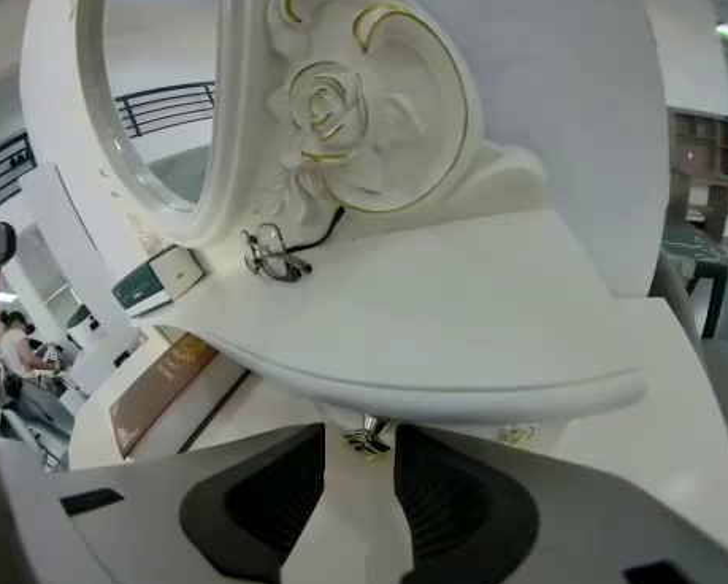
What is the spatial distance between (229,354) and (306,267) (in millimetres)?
81

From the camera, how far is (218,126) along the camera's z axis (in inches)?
6.86

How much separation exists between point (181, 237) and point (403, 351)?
15.74 inches

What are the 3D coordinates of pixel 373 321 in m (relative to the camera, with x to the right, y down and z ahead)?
(0.004, 0.012, 0.097)

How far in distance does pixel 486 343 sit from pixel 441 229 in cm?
10.6

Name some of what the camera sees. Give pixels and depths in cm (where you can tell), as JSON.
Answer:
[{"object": "small metal drawer knob", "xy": [367, 438]}, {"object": "white bench", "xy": [492, 316], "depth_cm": 7.5}]

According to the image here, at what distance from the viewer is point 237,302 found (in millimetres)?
186

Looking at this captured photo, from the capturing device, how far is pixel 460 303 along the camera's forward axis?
86mm

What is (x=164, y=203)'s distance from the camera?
33.0 cm

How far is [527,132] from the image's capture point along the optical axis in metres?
0.127

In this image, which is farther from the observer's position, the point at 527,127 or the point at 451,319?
the point at 527,127

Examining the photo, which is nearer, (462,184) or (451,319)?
(451,319)

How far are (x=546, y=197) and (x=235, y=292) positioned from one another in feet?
0.849

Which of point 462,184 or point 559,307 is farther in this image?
point 462,184

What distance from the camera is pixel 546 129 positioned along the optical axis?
0.395ft

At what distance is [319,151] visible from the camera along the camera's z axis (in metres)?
0.148

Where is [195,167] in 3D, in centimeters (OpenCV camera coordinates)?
(-26.6, -20.2, 31.3)

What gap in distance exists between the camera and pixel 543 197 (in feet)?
0.415
